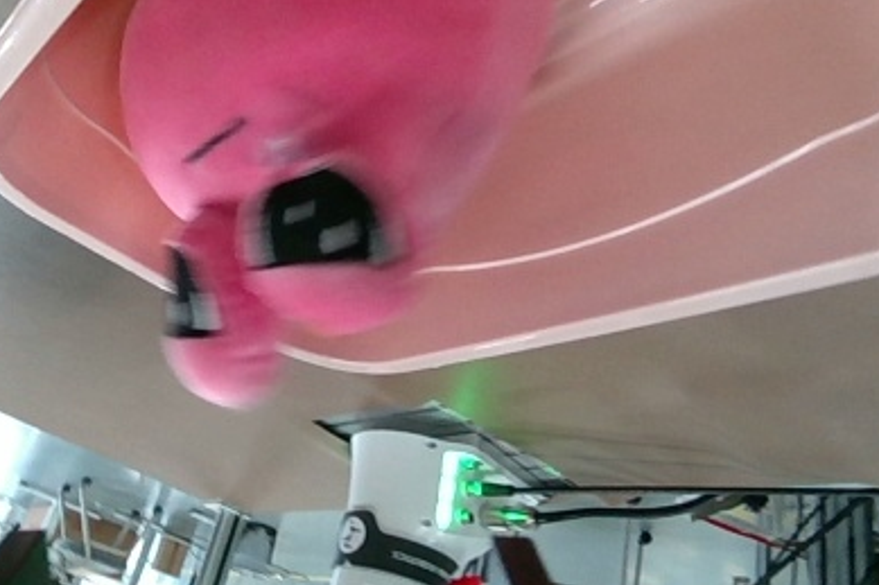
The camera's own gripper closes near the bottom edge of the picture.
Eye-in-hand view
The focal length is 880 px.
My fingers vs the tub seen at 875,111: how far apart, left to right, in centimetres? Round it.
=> The arm's lateral step to align the jaws with the tub seen at 875,111 is 19 centimetres right.
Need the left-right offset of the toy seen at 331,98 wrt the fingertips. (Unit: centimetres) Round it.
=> Taken left-right from the claw, the toy seen at 331,98 is located 1 centimetre right.
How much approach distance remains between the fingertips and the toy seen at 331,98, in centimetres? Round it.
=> The forward distance from the fingertips along the gripper's pointing direction to the toy seen at 331,98 is 11 centimetres.
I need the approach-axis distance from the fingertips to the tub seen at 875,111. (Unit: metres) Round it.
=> In the gripper's forward direction, the gap from the tips to the tub seen at 875,111 measures 0.13 metres.
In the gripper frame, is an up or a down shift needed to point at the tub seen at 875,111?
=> In the gripper's frame, pointing straight at the tub seen at 875,111 requires the gripper to move up.
